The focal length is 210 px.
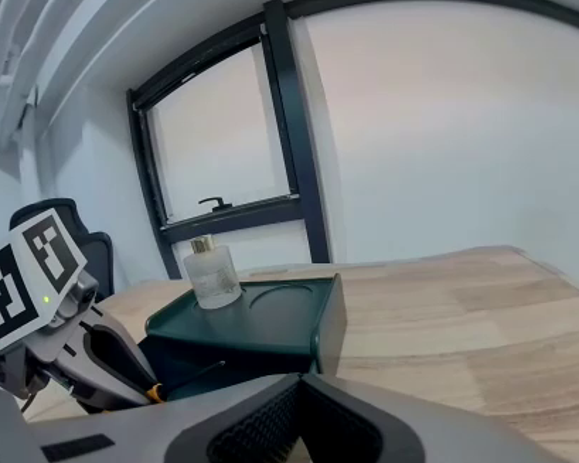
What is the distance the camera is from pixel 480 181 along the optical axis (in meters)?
0.645

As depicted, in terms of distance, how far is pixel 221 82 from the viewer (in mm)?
883

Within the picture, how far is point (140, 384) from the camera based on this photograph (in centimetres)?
16.1

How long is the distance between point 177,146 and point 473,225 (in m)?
1.387

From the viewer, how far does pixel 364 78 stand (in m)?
0.717

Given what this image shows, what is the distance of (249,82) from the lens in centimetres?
84.9

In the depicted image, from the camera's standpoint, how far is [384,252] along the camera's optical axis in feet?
2.705

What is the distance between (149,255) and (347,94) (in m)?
1.196

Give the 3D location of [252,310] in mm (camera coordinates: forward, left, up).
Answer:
(245, 46, -95)

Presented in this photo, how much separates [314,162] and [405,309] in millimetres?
629

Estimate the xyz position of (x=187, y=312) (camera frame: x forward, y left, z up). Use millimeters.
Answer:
(278, 148, -111)

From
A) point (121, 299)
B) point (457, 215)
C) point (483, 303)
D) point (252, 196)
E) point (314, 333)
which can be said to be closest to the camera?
point (314, 333)

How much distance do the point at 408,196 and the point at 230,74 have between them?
35.97 inches

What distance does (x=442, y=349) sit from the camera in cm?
18.4

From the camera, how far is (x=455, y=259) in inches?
15.89

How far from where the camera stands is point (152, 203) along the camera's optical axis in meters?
1.078

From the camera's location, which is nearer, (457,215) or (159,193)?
(457,215)

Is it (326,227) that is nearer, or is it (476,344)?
(476,344)

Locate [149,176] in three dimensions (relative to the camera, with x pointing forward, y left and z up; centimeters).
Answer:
(106.2, 75.0, 31.5)

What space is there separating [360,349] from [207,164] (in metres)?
1.015

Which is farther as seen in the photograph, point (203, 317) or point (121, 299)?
point (121, 299)

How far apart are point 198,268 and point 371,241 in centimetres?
72.5

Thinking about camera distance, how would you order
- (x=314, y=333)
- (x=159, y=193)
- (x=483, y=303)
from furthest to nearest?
(x=159, y=193) > (x=483, y=303) > (x=314, y=333)
